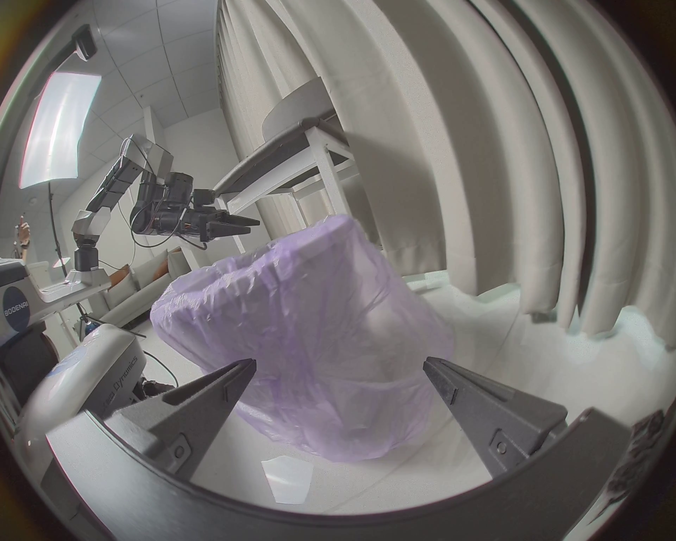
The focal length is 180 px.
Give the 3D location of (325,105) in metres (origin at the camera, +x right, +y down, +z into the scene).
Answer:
(-0.045, -0.627, 0.541)

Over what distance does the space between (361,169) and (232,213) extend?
37.1 cm

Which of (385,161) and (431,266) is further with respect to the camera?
(431,266)

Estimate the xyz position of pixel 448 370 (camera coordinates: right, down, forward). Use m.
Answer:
(0.052, 0.047, 0.071)

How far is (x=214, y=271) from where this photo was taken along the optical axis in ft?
0.744

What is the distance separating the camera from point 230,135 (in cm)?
231.7

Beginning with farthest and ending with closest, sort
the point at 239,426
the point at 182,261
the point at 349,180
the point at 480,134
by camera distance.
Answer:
the point at 182,261 → the point at 349,180 → the point at 239,426 → the point at 480,134

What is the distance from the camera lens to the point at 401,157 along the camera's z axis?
1.160 feet

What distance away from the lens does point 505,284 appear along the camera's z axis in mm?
279

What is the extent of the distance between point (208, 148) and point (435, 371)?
3760mm

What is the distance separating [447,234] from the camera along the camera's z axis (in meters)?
0.329

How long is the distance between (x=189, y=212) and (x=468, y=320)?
1.848 ft

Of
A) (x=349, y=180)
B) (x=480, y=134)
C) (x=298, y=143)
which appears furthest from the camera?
(x=349, y=180)

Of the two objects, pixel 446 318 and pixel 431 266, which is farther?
pixel 431 266

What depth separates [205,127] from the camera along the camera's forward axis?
215.6 cm

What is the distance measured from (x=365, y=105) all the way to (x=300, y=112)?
1.387 feet

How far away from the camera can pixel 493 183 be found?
0.218 meters

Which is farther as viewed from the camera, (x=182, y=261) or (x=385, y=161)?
(x=182, y=261)

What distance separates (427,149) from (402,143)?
0.254 feet

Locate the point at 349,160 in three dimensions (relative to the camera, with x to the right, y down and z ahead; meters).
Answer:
(0.047, -0.414, 0.617)

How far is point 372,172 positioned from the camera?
15.58 inches

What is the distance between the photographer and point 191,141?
2.108m

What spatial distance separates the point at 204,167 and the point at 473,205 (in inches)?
140.51
